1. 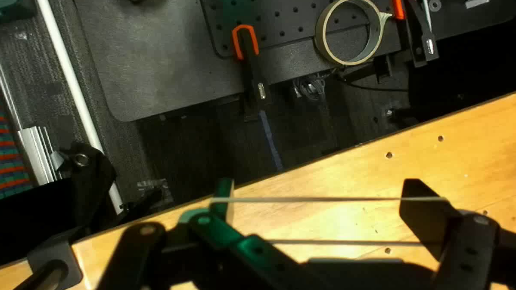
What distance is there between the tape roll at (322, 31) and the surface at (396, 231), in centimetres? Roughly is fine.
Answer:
Best guess: 29 centimetres.
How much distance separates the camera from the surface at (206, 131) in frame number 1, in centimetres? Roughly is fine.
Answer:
About 118 centimetres from the camera.
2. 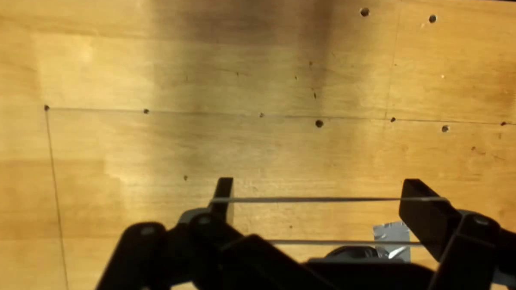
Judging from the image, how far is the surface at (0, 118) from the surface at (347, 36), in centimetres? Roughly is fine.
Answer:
Just about 39 centimetres.
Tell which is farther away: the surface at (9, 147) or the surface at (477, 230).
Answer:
The surface at (9, 147) is deeper.
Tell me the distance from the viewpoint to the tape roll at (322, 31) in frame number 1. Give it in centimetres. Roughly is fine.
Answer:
Somewhere near 40 centimetres.
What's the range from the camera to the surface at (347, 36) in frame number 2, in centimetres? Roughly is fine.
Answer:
It's about 35 centimetres away.
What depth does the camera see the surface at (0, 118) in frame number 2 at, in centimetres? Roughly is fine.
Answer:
About 34 centimetres from the camera.
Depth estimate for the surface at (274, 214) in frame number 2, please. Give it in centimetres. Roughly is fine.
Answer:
Approximately 39 centimetres.
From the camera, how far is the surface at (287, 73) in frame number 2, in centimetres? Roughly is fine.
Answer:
About 36 centimetres.
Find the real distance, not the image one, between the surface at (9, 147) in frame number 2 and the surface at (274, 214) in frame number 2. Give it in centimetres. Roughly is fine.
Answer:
Roughly 31 centimetres.
